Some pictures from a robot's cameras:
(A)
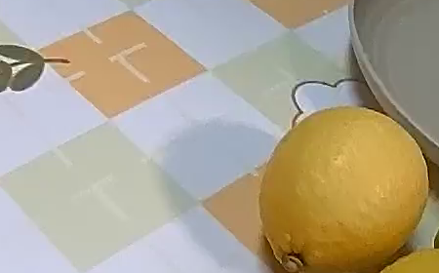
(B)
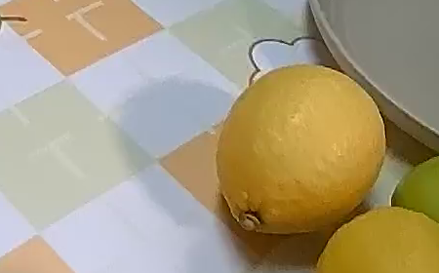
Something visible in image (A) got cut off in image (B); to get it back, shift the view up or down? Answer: Up.
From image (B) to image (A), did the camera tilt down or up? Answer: Up.
